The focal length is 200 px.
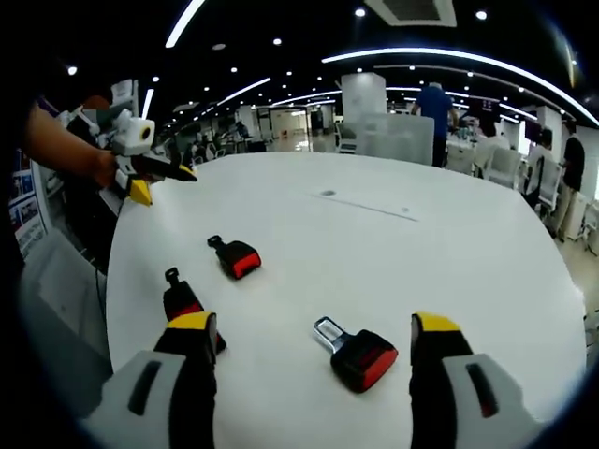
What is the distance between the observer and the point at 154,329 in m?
0.184

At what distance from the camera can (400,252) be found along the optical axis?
0.956 feet

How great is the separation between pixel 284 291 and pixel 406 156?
3.109 ft

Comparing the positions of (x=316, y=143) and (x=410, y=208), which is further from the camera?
(x=316, y=143)

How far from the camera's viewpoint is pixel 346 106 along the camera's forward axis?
424.4 cm

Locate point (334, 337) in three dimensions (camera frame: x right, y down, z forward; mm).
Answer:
(28, 105, 173)

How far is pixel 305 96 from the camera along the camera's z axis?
5.187 m

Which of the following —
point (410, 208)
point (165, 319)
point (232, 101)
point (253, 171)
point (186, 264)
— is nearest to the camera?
point (165, 319)

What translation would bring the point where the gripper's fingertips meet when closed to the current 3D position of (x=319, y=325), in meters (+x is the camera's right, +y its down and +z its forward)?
(0.010, 0.039, 0.064)

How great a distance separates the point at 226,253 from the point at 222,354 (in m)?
0.153

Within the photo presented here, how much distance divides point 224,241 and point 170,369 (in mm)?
334

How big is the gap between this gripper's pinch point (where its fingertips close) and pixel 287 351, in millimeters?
82

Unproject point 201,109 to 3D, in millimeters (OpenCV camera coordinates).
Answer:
(-3337, -3823, 4804)

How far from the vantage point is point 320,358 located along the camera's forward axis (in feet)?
0.537

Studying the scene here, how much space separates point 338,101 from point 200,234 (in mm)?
6136

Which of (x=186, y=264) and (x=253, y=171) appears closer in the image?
(x=186, y=264)

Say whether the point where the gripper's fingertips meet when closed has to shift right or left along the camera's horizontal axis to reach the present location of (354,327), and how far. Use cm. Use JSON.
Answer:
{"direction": "right", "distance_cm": 4.7}

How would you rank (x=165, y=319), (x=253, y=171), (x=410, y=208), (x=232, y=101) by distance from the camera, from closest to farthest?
1. (x=165, y=319)
2. (x=410, y=208)
3. (x=253, y=171)
4. (x=232, y=101)

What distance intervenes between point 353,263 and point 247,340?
0.589 ft

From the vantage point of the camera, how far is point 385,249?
302 millimetres

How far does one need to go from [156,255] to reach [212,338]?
36.6 cm

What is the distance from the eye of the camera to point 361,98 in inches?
156.06

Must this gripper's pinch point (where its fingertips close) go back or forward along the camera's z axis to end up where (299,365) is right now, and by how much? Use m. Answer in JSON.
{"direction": "forward", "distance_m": 0.033}

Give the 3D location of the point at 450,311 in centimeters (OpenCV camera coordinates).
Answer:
(17.6, 9.9, 18.0)

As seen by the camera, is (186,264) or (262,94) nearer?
(186,264)

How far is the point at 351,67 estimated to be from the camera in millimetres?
3673

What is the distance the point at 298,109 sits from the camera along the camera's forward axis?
526.1cm
